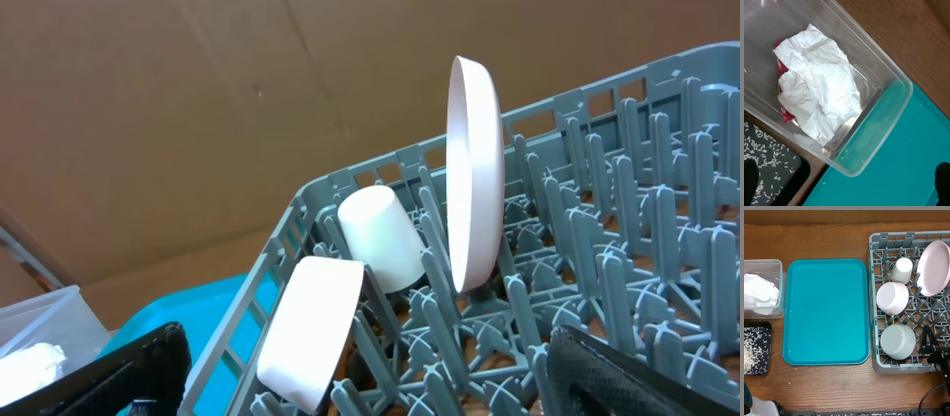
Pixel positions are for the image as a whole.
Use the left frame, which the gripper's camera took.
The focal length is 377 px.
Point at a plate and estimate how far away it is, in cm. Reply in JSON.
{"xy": [474, 172], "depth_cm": 21.0}
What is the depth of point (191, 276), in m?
0.648
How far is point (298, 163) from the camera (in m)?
0.639
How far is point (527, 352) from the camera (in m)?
0.225
